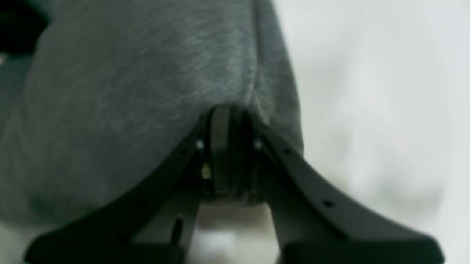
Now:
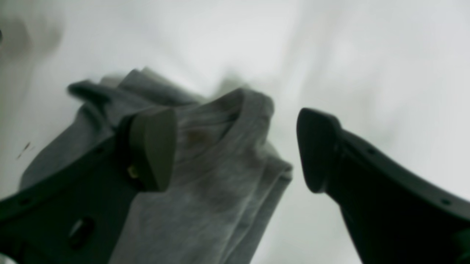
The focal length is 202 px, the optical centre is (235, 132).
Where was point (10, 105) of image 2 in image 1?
out of view
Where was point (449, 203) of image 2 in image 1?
on the gripper
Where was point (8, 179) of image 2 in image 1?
out of view
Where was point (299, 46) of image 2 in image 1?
out of view
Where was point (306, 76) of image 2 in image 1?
out of view
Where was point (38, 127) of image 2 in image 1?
out of view
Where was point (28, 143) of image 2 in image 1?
out of view
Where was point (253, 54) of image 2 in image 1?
out of view
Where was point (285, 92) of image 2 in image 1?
out of view
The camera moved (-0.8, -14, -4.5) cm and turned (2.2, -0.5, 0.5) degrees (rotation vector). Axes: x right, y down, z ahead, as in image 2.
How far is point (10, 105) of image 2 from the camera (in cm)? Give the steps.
Same point in image 1: out of view, so can't triangulate
Depth by eye ≈ 26.4 cm
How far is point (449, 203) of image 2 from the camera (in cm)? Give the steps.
Same point in image 1: it moves with the camera, so can't triangulate
Depth by eye ≈ 4.7 cm
